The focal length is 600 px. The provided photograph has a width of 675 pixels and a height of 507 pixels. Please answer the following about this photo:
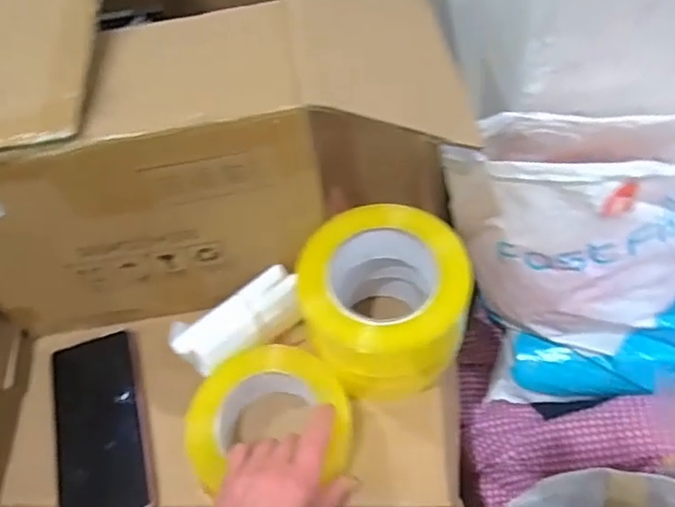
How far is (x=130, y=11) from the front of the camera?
72.1 cm

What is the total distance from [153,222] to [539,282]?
14.34 inches

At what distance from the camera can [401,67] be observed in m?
0.50

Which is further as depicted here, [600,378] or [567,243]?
[600,378]

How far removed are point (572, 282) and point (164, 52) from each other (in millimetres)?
412

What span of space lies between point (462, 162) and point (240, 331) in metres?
0.26

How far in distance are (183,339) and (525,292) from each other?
1.105 ft

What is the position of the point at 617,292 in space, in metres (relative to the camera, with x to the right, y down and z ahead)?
(0.274, 0.038, 0.589)

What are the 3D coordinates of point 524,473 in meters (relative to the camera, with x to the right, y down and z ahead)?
(0.201, 0.236, 0.648)

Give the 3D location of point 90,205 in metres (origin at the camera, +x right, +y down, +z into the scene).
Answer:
(-0.179, -0.035, 0.437)

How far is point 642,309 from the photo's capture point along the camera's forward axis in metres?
0.60

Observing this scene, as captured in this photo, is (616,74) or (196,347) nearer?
(196,347)

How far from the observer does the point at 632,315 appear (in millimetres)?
609

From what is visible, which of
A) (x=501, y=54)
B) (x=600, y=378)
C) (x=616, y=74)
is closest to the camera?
(x=616, y=74)

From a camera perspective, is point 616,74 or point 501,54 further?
point 501,54

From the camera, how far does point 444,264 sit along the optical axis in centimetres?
43.0

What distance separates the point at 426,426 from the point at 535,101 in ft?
1.13

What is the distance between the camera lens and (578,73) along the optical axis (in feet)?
1.90

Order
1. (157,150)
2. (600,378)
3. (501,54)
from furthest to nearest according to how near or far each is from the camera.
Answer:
(501,54) > (600,378) > (157,150)

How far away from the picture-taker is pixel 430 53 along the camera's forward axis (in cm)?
51.8

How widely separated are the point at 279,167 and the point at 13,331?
31.0 cm

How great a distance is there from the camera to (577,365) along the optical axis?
2.127 feet

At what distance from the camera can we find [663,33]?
1.802 ft
